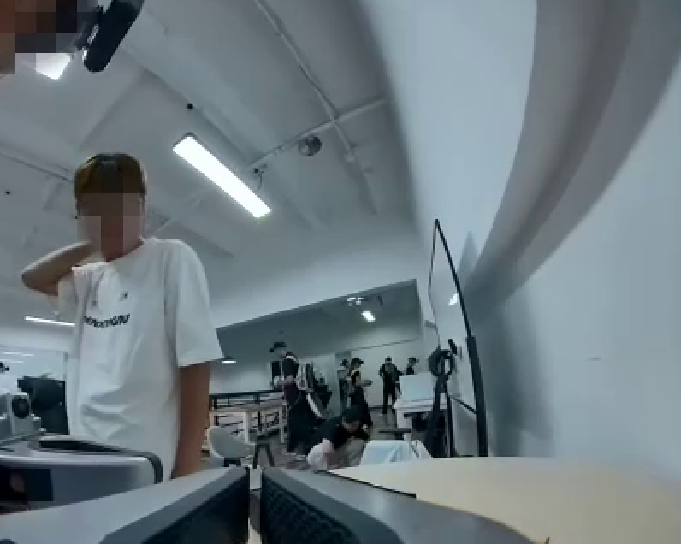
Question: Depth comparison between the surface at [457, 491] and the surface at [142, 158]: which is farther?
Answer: The surface at [142, 158]

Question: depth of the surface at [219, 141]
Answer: 2.34 m

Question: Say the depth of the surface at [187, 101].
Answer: 1.88 m

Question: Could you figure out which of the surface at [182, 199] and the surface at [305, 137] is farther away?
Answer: The surface at [182, 199]

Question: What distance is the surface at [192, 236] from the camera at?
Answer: 3.50 m

